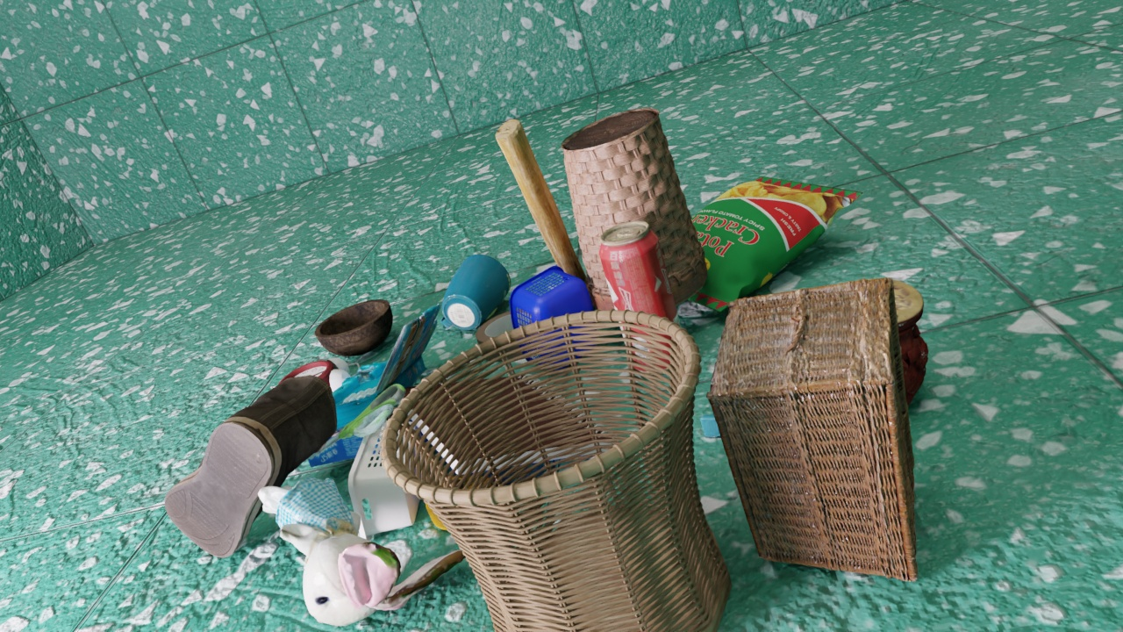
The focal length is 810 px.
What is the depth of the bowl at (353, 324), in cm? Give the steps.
Endpoints: (319, 342), (392, 313)
Real span ≈ 12.1 cm
Span in pixels = √((392 − 319)² + (342 − 313)²) = 79 px
Distance from the camera = focal length × real span ÷ span in pixels = 810 × 12.1 ÷ 79 = 124.1 cm
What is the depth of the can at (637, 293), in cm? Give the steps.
Endpoints: (625, 222), (662, 364)
Real span ≈ 16.5 cm
Span in pixels = √((662 − 625)² + (364 − 222)²) = 147 px
Distance from the camera = focal length × real span ÷ span in pixels = 810 × 16.5 ÷ 147 = 90.9 cm
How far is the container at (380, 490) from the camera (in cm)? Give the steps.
Endpoints: (364, 437), (392, 530)
Real span ≈ 10.0 cm
Span in pixels = √((392 − 364)² + (530 − 437)²) = 97 px
Distance from the camera = focal length × real span ÷ span in pixels = 810 × 10.0 ÷ 97 = 83.5 cm
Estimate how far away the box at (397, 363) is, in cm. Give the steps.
Endpoints: (336, 412), (437, 317)
Real span ≈ 17.3 cm
Span in pixels = √((437 − 336)² + (412 − 317)²) = 139 px
Distance from the camera = focal length × real span ÷ span in pixels = 810 × 17.3 ÷ 139 = 100.8 cm
